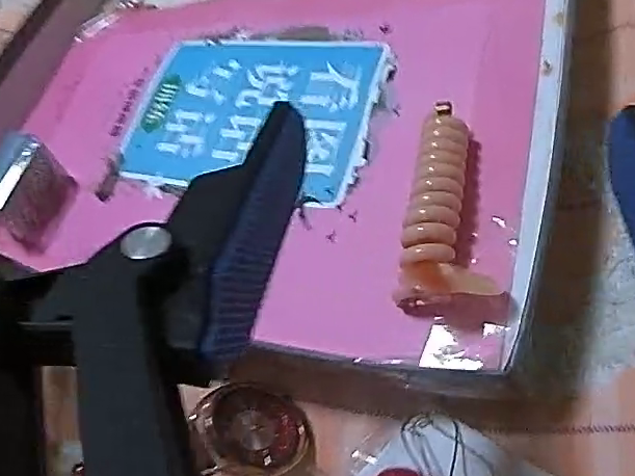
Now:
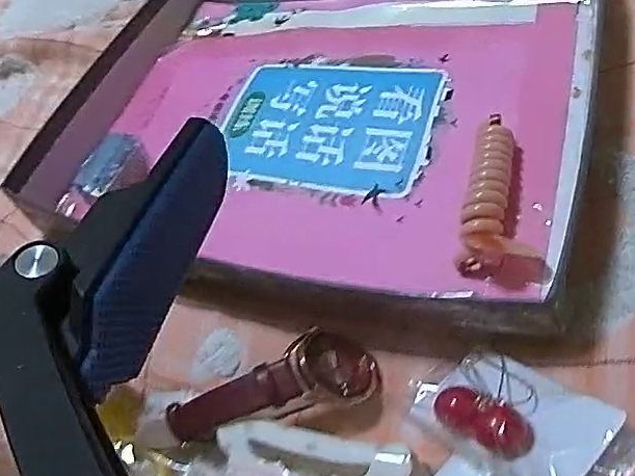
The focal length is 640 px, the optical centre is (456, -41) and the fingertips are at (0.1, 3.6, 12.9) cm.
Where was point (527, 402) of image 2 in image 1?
out of view
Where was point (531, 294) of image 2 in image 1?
[491, 344]
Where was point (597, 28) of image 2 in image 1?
out of view
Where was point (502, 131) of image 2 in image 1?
[453, 123]
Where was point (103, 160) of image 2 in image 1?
[2, 165]
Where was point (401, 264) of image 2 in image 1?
[331, 298]
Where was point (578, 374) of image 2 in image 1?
[553, 445]
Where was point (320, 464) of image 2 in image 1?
out of view
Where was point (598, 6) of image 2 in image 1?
out of view
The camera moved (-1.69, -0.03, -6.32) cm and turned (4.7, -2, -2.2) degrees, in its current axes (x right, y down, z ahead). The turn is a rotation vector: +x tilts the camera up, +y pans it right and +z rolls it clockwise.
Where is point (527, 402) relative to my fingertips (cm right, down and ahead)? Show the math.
In image 1: out of view, so can't triangulate
Depth by eye: about 17.5 cm
Right of the camera: about 2.3 cm
Down from the camera: about 14.8 cm
From the fingertips = (right, down, depth) - fingertips = (2.3, 14.8, 17.5) - (0.1, 3.6, 12.9) = (2.2, 11.2, 4.6) cm
Between the fingers? no
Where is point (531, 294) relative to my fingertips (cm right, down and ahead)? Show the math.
In image 1: (491, 344)
Lens distortion: large, but it has little effect on this depth
With the camera's turn undone = (491, 344) rotated by (-4.7, 2, 2.2) degrees = (499, 422)
Disparity in y = 422 - 294 = 128 px
Pixels from centre = 422 - (-41) = 463 px
Depth = (focal length * move down - pixels from centre * move ahead) / disparity = (640 * (-0.03) - 463 * (-6.32)) / 128 = (-19.2 - (-2926.16)) / 128 = 2906.96 / 128 = 22.7 cm
Right of the camera: about 3.0 cm
Down from the camera: about 13.2 cm
From the fingertips = (right, down, depth) - fingertips = (3.0, 13.2, 22.7) - (0.1, 3.6, 12.9) = (2.9, 9.6, 9.8) cm
Between the fingers? no
